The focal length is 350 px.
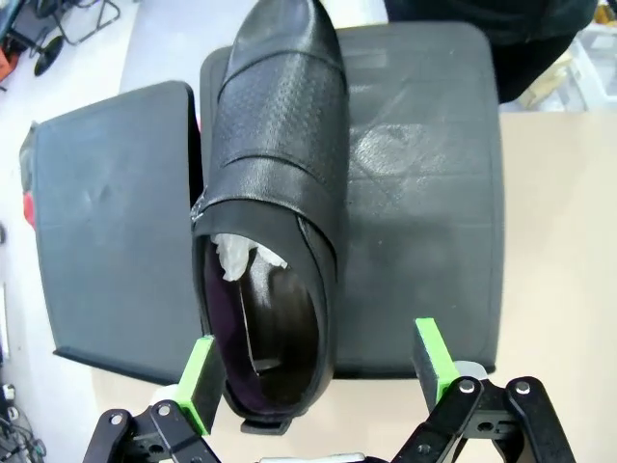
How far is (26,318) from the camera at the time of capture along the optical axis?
5.113 ft

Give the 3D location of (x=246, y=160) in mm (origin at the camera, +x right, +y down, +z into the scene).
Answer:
(-30, -35, 157)

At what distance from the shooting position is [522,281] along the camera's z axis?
0.280 meters

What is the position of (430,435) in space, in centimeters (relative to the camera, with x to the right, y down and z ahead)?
(2.9, 4.9, 7.4)

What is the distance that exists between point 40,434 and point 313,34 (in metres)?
2.539

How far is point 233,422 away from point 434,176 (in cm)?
29.8

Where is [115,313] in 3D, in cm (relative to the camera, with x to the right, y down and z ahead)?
(-17.9, 6.9, 27.9)

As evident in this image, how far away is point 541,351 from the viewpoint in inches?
10.52

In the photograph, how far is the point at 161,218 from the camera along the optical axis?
254 mm

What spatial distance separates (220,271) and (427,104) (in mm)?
169

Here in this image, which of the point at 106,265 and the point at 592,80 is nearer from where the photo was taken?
the point at 106,265

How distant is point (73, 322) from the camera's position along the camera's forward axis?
0.293 metres

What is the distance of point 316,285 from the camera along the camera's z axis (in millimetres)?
152

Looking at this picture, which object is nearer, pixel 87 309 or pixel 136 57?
pixel 87 309

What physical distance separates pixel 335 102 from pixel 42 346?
7.034ft

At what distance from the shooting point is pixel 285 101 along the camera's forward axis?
17.3 cm

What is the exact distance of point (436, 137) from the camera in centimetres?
21.4

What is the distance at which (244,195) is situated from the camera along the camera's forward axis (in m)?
0.146

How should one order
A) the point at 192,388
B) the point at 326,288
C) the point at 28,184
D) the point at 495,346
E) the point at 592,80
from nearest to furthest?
1. the point at 192,388
2. the point at 326,288
3. the point at 495,346
4. the point at 28,184
5. the point at 592,80

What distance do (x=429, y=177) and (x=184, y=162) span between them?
17.3 cm

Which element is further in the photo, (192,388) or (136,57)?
(136,57)

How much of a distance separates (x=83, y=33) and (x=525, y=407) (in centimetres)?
281.2

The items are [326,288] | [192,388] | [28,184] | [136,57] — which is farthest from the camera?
[136,57]
